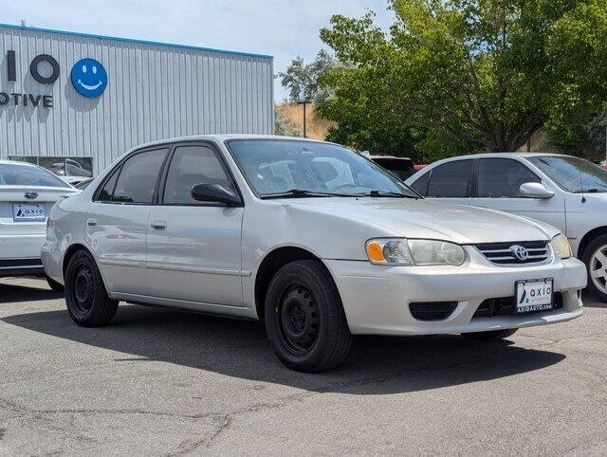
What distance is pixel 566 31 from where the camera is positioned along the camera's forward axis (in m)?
18.7

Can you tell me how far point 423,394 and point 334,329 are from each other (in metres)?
0.65

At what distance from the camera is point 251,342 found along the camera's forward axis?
6.54 metres

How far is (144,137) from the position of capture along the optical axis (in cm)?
3172

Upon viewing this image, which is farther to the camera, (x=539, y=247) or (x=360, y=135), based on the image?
(x=360, y=135)

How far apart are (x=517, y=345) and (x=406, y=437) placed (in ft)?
8.07

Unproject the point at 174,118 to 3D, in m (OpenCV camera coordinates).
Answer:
(-4.74, -4.01, 32.44)

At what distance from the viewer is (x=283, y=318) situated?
5504 mm

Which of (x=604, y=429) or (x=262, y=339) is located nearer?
(x=604, y=429)

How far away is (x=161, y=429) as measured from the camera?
4.28 m

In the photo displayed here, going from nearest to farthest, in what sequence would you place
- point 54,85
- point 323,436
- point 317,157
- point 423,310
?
point 323,436
point 423,310
point 317,157
point 54,85

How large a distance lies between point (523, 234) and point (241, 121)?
29.2 m

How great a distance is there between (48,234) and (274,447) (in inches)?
182

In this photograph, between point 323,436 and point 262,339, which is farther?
point 262,339

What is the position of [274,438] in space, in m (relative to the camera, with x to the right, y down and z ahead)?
(-0.13, 0.98, 4.12)

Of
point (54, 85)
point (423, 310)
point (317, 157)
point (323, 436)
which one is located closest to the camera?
point (323, 436)

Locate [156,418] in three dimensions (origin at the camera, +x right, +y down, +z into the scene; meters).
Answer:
(-0.75, 0.96, 4.48)

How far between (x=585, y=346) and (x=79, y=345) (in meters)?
3.64

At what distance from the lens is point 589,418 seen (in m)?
4.36

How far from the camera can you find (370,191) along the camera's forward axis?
634cm

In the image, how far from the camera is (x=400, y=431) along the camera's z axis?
418 cm

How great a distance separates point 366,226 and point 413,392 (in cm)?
99

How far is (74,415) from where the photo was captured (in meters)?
4.56
